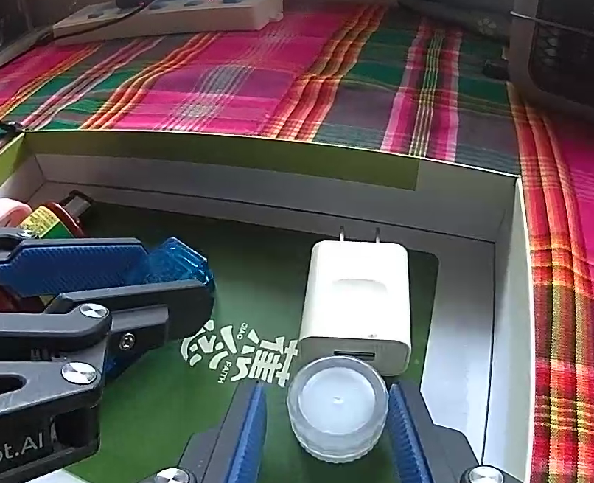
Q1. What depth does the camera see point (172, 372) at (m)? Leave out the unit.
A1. 0.14

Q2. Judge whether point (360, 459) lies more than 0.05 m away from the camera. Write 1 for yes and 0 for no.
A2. 1

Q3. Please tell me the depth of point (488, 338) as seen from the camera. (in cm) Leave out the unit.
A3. 14

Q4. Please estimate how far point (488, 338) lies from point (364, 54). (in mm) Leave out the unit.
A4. 255

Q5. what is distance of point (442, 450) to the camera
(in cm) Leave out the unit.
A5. 8

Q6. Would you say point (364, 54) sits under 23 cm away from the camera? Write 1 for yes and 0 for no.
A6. 0

